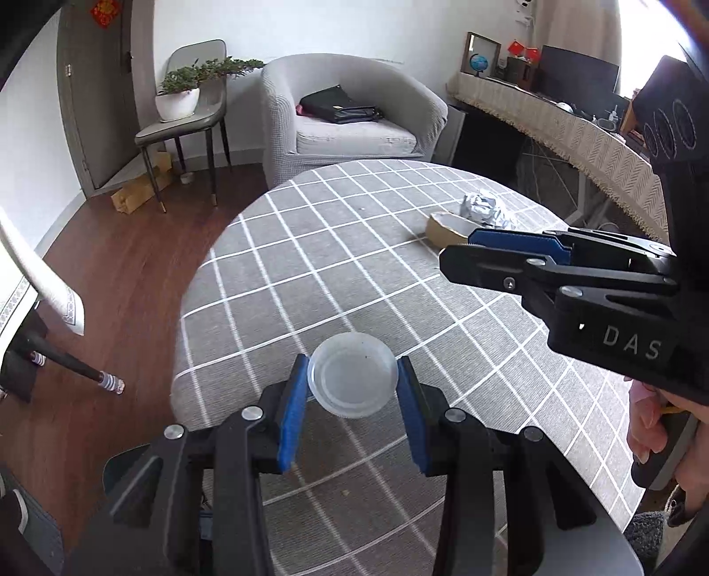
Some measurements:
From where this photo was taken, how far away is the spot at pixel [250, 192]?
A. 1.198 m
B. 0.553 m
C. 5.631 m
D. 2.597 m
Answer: A
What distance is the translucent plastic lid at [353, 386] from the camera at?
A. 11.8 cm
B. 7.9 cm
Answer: A
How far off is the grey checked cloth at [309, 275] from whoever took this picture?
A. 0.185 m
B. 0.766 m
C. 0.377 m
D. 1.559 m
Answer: A
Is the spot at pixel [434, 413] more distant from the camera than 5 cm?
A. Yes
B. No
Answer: A
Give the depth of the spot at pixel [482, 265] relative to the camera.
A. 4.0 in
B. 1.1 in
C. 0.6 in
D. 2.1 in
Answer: A
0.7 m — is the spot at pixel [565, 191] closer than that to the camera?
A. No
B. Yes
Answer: A
